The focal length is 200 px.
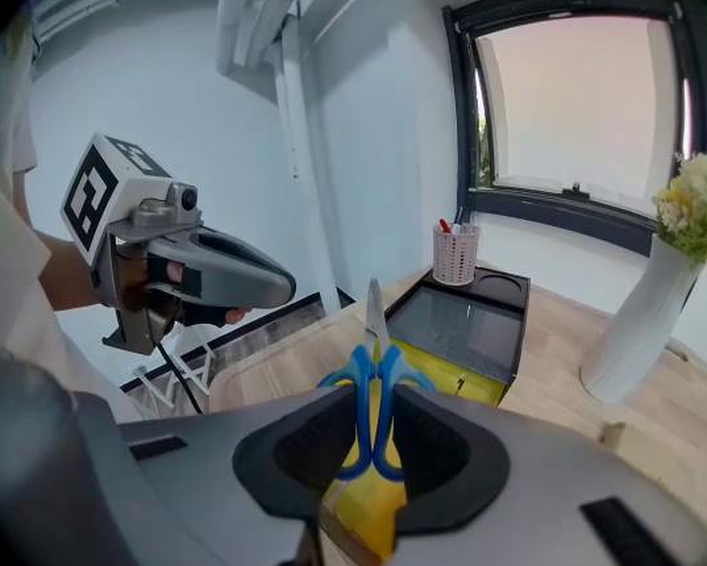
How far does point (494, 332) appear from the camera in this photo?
24.4 centimetres

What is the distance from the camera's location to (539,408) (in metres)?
0.175

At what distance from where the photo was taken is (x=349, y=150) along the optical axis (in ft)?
3.076

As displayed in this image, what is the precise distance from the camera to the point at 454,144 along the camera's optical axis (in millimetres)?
663

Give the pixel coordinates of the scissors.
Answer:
(377, 346)

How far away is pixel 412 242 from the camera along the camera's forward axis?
2.650 feet

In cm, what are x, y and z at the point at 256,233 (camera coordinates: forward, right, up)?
(143.8, -74.4, 37.4)

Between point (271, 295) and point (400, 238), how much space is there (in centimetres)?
80.0

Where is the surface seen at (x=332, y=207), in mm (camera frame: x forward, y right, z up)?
(1346, -152, 527)

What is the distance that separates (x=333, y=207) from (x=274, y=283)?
1310 millimetres

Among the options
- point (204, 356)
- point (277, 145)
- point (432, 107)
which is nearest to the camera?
point (432, 107)

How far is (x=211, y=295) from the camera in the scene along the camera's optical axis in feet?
0.393

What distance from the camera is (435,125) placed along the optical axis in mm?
584

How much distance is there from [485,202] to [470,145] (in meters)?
0.251

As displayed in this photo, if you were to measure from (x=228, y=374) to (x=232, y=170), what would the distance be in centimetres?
140.9

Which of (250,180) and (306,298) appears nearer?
(250,180)

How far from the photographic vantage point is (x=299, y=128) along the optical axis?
0.910 m
